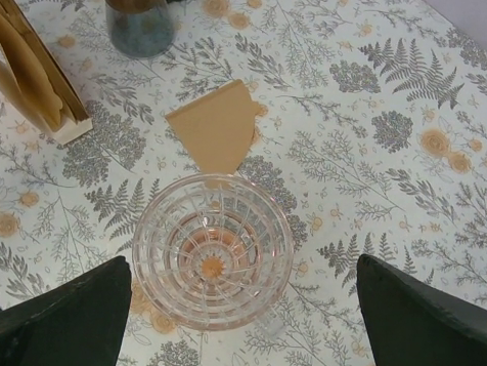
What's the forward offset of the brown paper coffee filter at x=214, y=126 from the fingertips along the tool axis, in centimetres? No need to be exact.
34 centimetres
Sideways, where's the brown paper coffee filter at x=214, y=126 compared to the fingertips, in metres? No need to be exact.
left by 0.04 metres
